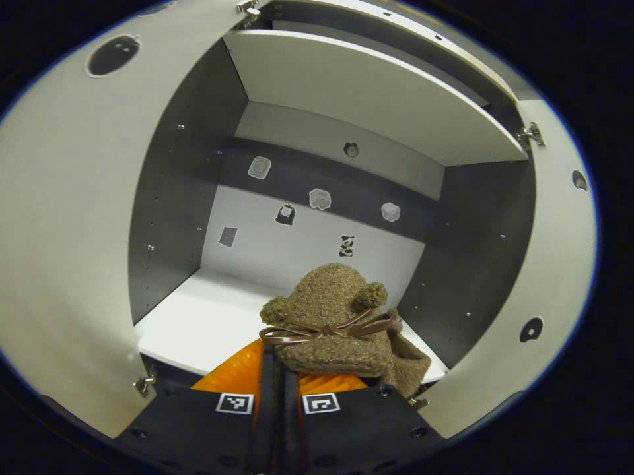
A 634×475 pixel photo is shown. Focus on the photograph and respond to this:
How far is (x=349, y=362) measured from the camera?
8.7 cm

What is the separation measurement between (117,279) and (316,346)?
18.6 cm

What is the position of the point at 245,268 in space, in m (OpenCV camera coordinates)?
(-0.160, 0.079, 0.451)

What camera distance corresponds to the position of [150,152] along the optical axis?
139mm

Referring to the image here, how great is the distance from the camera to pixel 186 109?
16.8 centimetres

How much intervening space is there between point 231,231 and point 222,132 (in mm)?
235

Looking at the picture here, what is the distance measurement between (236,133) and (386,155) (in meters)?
0.33

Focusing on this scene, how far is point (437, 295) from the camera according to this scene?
0.41 metres

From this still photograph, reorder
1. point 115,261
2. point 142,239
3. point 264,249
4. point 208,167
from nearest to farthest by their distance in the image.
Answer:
point 115,261 < point 142,239 < point 208,167 < point 264,249

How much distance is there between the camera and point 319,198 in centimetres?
43.6

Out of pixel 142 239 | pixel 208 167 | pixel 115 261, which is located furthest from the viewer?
pixel 208 167

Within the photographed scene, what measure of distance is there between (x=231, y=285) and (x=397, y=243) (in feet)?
1.31

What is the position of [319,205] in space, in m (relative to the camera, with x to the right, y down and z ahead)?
(0.006, -0.076, 0.440)

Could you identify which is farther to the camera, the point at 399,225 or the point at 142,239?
the point at 399,225

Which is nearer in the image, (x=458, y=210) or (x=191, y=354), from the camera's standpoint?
(x=191, y=354)

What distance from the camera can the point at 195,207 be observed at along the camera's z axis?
1.053ft

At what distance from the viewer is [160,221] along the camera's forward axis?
0.686 ft

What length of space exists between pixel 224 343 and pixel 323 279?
0.664 feet

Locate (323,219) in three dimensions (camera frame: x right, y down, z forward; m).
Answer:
(0.014, -0.044, 0.449)

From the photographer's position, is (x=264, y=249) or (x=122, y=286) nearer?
(x=122, y=286)

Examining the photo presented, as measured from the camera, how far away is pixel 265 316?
0.12m

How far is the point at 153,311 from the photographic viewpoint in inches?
8.83

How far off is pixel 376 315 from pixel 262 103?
1.540ft
